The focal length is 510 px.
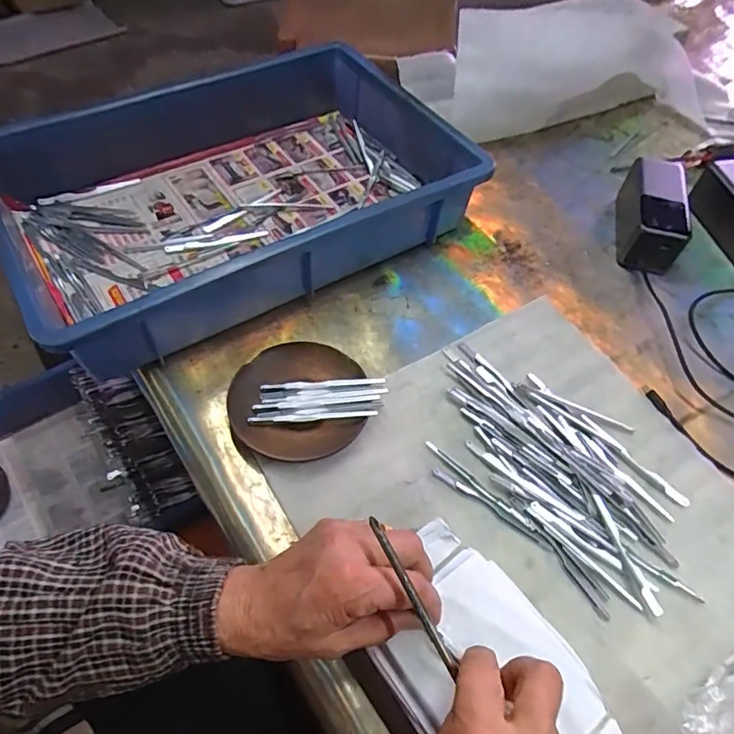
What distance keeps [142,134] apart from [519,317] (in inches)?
20.12

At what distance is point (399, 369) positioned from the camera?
45.9 cm

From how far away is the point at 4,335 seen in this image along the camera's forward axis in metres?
1.213

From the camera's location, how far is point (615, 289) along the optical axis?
21.21 inches

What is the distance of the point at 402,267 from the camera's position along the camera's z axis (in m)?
0.540

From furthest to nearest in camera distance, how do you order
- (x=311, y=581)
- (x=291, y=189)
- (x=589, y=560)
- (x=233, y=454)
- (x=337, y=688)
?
(x=291, y=189) > (x=233, y=454) > (x=589, y=560) > (x=337, y=688) > (x=311, y=581)

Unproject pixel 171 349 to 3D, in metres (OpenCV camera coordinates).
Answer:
(-0.171, -0.013, 0.447)

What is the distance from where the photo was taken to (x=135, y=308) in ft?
1.244

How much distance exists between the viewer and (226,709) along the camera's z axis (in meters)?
0.372

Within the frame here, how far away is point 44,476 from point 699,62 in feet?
4.019

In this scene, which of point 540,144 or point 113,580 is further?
point 540,144

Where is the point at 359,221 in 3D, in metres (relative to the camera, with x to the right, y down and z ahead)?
(-0.007, -0.125, 0.459)

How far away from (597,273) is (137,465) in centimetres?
58.5

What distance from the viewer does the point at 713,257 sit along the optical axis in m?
0.587

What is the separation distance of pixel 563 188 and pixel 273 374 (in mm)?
446

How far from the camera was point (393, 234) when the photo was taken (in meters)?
0.511

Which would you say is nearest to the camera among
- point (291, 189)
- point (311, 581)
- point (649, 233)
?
point (311, 581)

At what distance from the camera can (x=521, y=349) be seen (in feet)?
1.552

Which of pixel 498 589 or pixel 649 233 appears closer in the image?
pixel 498 589

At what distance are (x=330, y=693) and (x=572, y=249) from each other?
0.499 m

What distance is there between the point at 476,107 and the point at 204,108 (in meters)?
0.325

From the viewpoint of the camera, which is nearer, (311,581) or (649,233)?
(311,581)

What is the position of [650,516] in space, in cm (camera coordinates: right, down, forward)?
(21.7, 11.6, 37.7)
